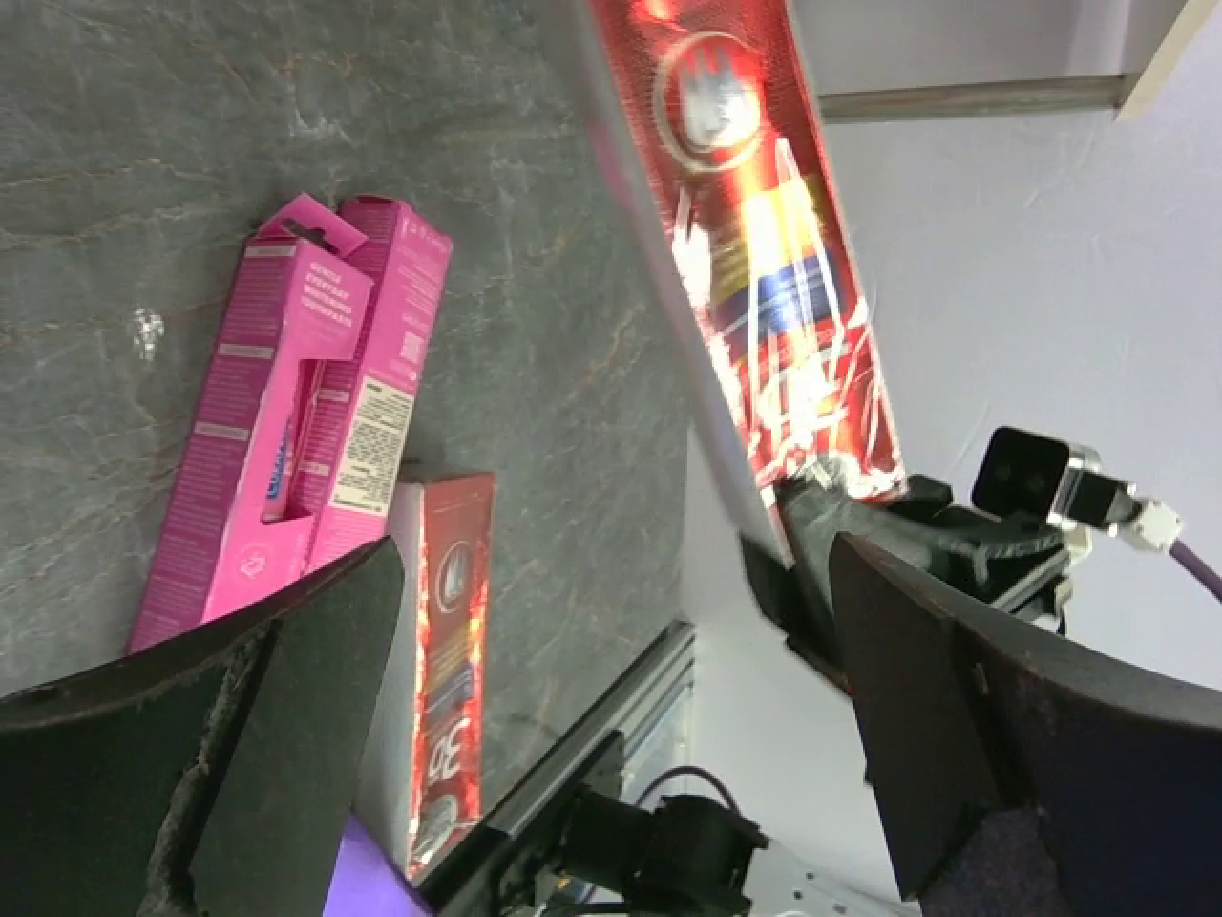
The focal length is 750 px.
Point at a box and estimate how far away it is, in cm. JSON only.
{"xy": [346, 476], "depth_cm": 29.9}
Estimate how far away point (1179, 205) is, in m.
0.596
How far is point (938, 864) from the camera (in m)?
0.098
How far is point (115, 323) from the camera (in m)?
0.241
